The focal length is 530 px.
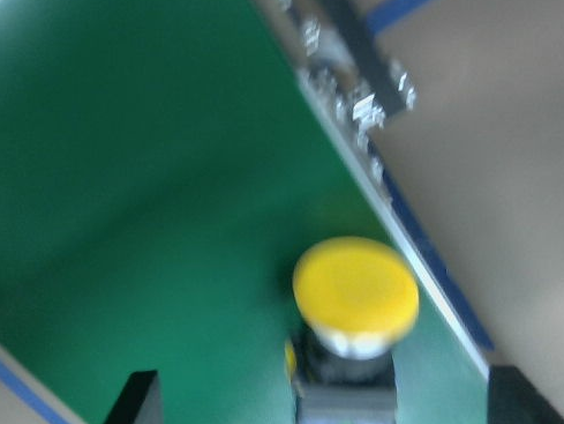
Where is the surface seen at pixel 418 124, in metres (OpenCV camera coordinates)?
(0.061, -0.039, 0.239)

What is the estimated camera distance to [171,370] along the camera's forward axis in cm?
21.1

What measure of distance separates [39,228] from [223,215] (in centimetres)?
6.2

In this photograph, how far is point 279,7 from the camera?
14.9cm

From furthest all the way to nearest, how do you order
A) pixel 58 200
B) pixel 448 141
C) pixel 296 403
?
pixel 448 141 > pixel 296 403 > pixel 58 200

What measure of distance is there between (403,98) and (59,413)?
27.2 centimetres

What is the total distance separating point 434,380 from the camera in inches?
8.50

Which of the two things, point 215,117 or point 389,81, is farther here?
point 389,81

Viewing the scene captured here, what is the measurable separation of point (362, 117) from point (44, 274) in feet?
0.415

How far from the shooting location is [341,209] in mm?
178

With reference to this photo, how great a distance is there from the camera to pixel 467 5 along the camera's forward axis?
0.214 metres

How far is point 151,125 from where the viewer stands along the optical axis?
164 millimetres

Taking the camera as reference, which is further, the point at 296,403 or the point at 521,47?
the point at 521,47

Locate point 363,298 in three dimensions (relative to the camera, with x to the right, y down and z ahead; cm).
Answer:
(2.8, 2.9, 18.4)

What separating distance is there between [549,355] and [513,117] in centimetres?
14.6

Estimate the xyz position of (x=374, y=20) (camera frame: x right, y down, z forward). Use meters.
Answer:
(0.038, -0.079, 0.217)

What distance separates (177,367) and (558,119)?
195 mm

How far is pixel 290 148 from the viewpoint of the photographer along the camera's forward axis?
16.8 centimetres

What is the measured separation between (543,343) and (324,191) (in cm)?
19.6

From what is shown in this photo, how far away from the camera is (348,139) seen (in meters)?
0.171

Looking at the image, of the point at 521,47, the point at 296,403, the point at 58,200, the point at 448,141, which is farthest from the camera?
the point at 448,141

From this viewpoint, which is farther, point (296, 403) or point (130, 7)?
point (296, 403)

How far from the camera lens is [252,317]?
0.653 feet
